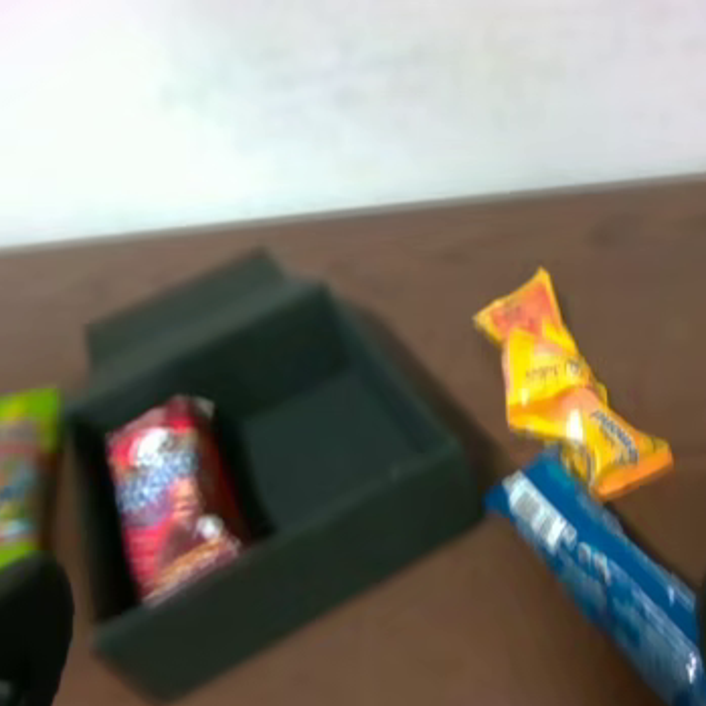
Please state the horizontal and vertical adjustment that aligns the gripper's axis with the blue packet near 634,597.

right: 11.5 centimeters / down: 14.5 centimeters

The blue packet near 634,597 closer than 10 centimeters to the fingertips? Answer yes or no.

no

